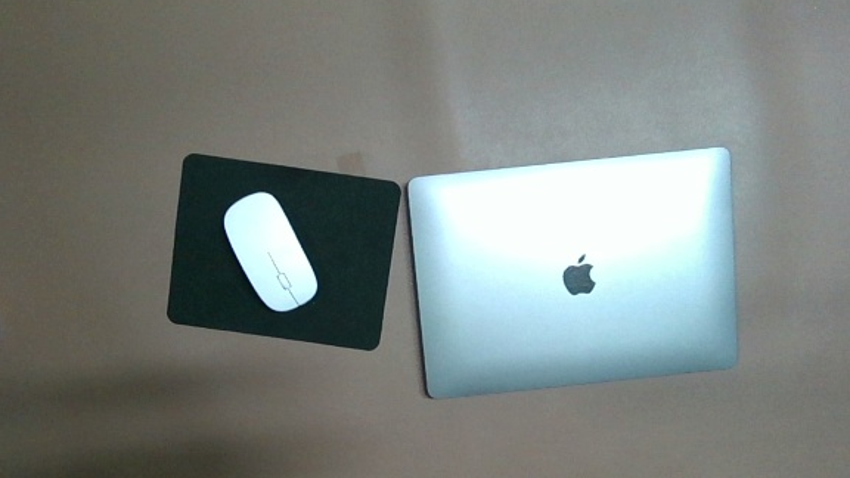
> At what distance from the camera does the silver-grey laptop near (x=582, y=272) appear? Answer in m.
0.540 meters
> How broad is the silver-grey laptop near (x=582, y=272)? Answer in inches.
8.2 inches
